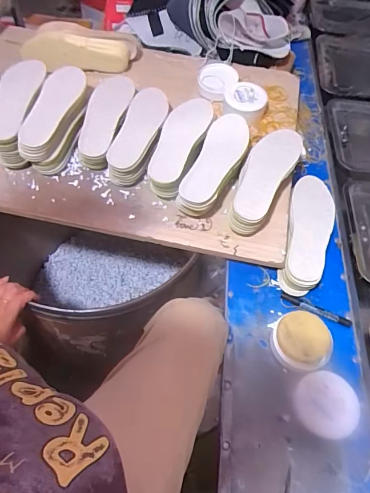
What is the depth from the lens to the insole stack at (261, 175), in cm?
72.8
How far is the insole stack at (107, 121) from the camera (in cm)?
79.8
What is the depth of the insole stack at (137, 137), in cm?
77.7
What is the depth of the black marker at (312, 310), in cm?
67.5
